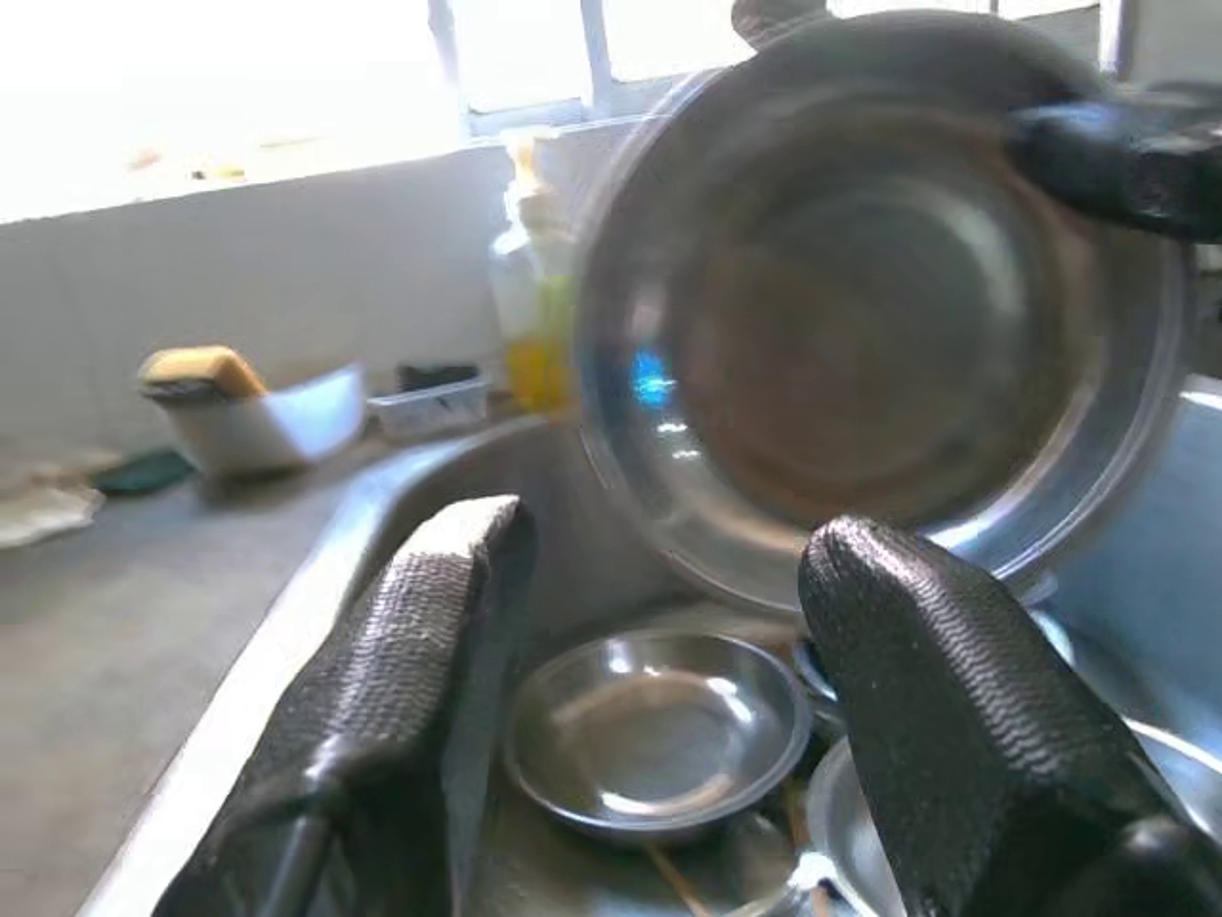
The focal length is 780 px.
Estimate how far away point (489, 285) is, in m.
0.603
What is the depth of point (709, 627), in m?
0.597
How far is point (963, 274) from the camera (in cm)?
23.6
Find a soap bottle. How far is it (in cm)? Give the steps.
Position in the image: (531, 253)
Edges: (532, 134), (532, 411)
Size in pixels = 411 − 134 = 277 px
Real size ≈ 19.2 cm
Distance from the camera = focal length × real size / size in pixels = 780 × 19.2 / 277 = 54.1 cm
